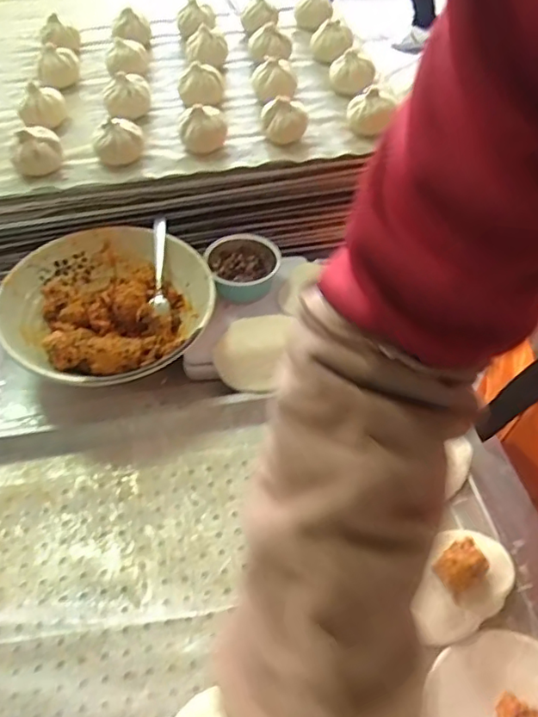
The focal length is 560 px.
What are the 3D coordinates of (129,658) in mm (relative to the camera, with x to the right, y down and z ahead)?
(-110, 237, 423)

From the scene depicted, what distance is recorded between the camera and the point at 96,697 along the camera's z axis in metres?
0.405

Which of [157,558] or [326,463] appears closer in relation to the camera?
[326,463]

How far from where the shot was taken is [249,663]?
24.8cm

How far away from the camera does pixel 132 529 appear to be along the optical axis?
1.616 feet

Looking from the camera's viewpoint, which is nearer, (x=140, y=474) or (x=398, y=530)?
(x=398, y=530)

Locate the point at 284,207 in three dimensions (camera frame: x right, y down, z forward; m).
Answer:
(0.017, -0.182, 0.693)

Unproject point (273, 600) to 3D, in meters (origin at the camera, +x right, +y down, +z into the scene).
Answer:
(0.002, 0.111, 0.250)

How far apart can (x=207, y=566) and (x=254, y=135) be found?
47.7 centimetres

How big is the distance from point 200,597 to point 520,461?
1.142 ft

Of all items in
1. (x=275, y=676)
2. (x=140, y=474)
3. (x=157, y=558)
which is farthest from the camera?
(x=140, y=474)

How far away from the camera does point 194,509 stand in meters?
0.508

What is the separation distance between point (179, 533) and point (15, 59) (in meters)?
0.668

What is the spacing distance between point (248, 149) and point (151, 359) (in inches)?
10.69

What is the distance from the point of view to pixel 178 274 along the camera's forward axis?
0.621 meters

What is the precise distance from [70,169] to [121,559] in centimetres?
41.7

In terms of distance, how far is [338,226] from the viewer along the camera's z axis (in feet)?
2.372

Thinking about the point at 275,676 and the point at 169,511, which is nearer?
the point at 275,676

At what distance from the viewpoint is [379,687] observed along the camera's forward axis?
0.814 feet

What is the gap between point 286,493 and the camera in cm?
27.4

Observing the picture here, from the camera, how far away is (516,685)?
16.24 inches

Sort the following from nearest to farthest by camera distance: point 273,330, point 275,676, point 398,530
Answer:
point 275,676
point 398,530
point 273,330

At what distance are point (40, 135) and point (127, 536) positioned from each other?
1.389ft
